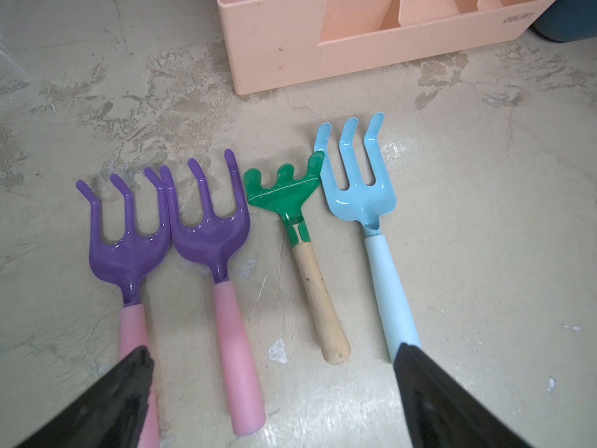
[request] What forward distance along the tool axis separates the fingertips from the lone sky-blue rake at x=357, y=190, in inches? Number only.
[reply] 6.3
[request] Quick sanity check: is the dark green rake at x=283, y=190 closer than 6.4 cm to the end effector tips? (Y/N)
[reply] N
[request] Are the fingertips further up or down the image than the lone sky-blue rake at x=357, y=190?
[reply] down
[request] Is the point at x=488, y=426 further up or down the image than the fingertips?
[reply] down
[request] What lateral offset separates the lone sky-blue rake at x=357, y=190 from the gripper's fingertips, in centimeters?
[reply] right by 7.4
